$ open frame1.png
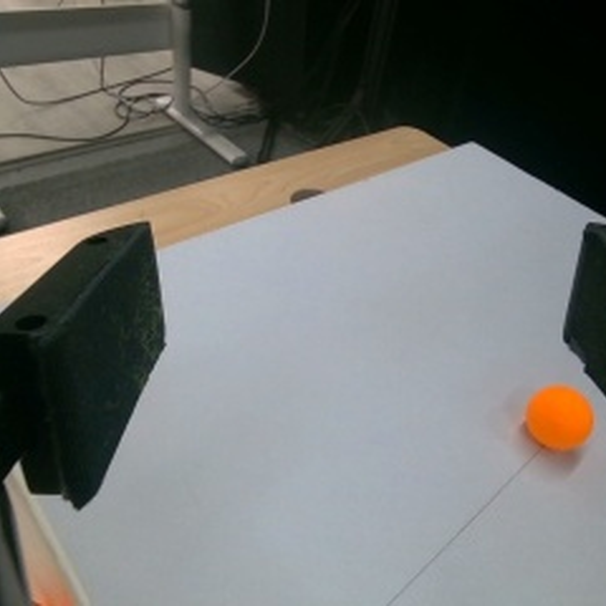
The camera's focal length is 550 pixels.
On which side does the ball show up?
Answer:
Right.
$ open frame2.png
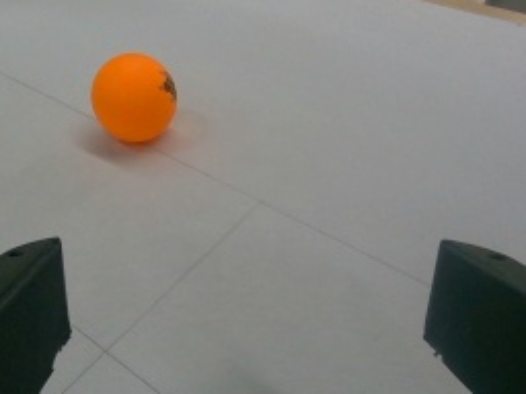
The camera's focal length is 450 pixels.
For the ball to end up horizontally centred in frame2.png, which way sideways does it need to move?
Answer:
Right.
